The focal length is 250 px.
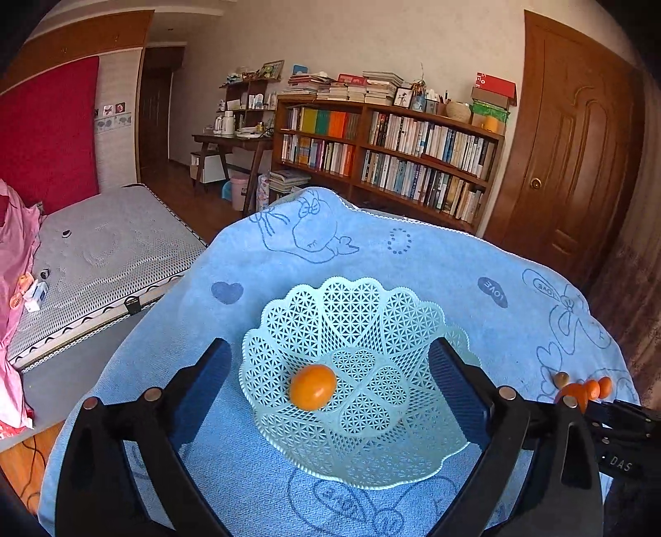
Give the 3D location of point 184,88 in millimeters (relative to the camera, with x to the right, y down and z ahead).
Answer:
(-2554, -3244, 3110)

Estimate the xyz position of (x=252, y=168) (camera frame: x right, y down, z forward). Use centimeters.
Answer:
(-62.6, -84.7, 192.1)

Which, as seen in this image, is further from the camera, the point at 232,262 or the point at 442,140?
the point at 442,140

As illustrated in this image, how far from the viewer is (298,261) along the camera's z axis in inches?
13.62

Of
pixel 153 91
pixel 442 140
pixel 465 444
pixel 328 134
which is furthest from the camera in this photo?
pixel 153 91

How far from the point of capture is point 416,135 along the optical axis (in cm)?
124.0

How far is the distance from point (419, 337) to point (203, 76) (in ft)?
14.082

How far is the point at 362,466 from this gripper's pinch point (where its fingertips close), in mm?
118

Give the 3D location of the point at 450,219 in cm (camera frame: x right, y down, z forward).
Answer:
(67.2, -28.1, 126.7)

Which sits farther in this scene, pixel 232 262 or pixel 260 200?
pixel 260 200

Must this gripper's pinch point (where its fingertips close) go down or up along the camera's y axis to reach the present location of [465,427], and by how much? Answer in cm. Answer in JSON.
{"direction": "down", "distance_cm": 2.3}

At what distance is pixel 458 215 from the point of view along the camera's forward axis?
4.112 feet

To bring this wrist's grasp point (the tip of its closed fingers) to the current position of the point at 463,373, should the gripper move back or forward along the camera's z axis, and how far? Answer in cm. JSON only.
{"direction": "back", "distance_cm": 4.9}

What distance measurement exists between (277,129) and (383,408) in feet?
6.874

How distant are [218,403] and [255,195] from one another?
2.212 metres

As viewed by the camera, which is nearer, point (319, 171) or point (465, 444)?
point (465, 444)

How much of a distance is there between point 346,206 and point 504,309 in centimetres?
37.0

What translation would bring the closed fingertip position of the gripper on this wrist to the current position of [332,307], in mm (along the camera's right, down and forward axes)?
(5, 6, 150)

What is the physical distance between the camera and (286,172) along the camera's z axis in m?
1.961

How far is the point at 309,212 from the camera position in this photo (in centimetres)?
38.8

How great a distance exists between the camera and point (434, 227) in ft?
1.696

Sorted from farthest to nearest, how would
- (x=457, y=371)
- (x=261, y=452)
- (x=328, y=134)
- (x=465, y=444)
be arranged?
1. (x=328, y=134)
2. (x=261, y=452)
3. (x=465, y=444)
4. (x=457, y=371)

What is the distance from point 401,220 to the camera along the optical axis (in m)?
0.524

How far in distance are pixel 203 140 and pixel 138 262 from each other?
1962 millimetres

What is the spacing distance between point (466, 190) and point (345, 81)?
1.003 meters

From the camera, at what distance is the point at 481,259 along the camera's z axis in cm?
46.8

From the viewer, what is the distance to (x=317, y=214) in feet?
1.320
